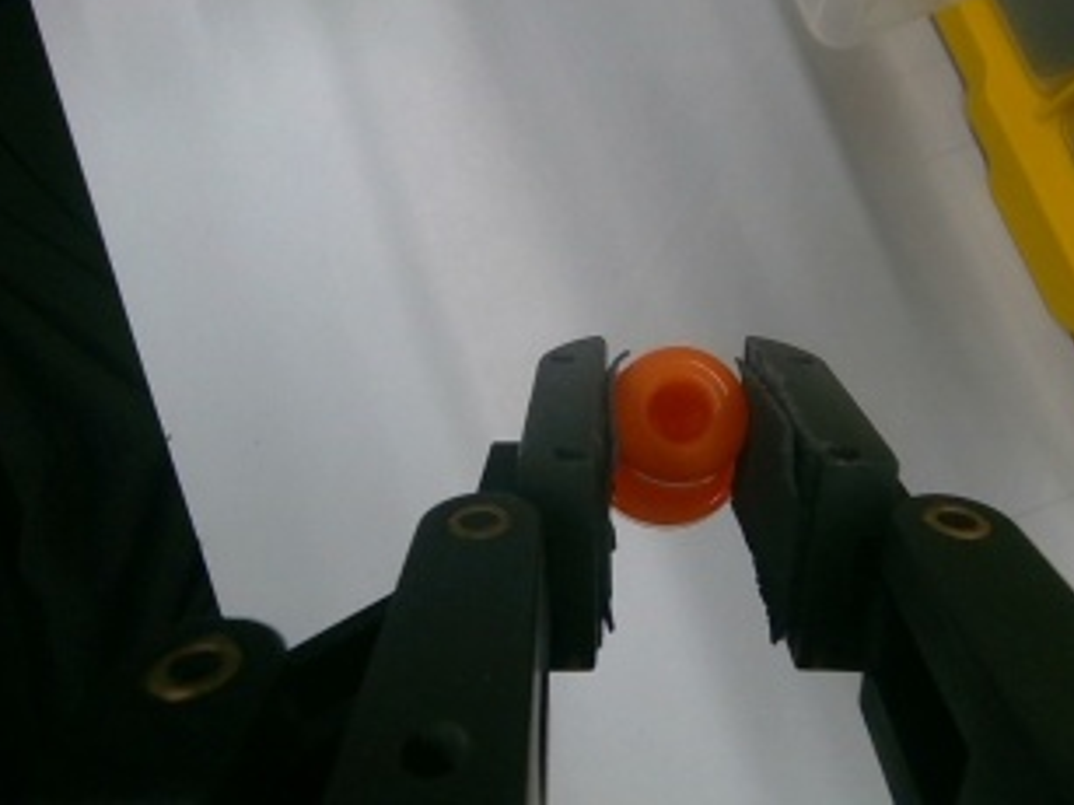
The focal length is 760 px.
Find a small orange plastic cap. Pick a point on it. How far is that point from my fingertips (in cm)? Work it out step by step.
Where the fingertips would meet: at (674, 429), depth ~ 11.2 cm
Small orange plastic cap: at (680, 393), depth ~ 10.1 cm
Ahead = object depth - fingertip depth = 10.1 - 11.2 = -1.1 cm
Right of the fingertips ~ 0.0 cm
Down from the fingertips ~ -0.5 cm
Straight-line distance = sqrt(ahead**2 + right**2 + down**2) = sqrt((-1.1)**2 + 0.0**2 + (-0.5)**2) = 1.2 cm
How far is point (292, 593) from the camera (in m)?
0.25
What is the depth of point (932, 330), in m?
0.25
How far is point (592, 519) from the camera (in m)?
0.08
